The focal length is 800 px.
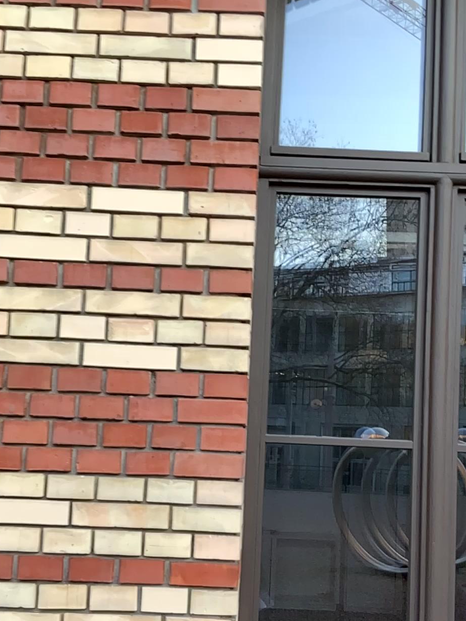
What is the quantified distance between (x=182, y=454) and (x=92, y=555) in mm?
349

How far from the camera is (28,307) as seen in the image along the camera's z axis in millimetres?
2144

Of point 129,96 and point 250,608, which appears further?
point 250,608

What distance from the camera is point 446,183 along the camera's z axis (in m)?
2.41

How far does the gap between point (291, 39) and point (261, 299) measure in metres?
1.46

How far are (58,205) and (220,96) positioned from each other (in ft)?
1.74

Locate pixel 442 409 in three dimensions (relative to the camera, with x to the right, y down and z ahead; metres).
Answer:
(0.61, 0.29, 2.30)

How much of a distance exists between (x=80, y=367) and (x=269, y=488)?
2.32 ft

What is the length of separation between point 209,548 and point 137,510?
210 mm

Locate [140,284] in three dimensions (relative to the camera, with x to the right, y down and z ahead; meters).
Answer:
(-0.24, -0.07, 2.14)

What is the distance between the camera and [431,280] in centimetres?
237

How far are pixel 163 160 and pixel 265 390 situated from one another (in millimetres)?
724

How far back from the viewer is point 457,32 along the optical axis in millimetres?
2528

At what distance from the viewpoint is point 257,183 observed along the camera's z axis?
2401 millimetres

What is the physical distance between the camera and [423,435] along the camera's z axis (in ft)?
7.55

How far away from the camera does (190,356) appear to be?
6.91ft

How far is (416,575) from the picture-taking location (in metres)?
2.28

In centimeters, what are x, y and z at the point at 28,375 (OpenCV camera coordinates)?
(-54, 17, 212)

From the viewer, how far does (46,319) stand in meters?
2.14
